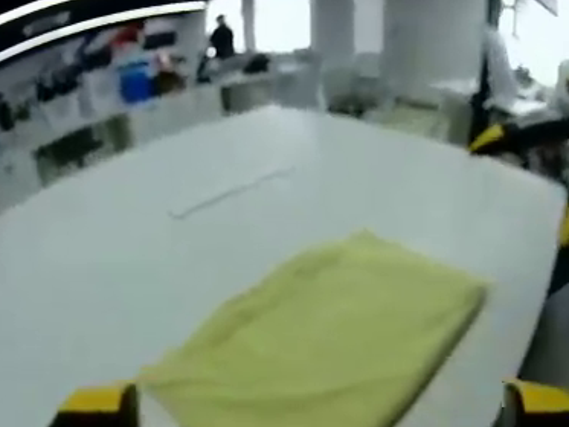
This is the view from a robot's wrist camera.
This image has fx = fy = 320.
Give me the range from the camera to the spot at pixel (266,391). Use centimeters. 27.3 cm
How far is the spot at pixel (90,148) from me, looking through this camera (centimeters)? 280.7 cm
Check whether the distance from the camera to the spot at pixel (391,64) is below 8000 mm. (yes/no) yes
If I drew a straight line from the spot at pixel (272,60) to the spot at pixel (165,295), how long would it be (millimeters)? 3033 mm
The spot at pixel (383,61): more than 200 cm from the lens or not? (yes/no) yes
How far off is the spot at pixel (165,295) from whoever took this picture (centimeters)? 40.7 cm
